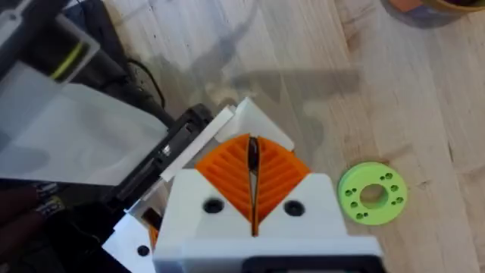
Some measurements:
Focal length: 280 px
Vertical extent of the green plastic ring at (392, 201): 1.9 cm.
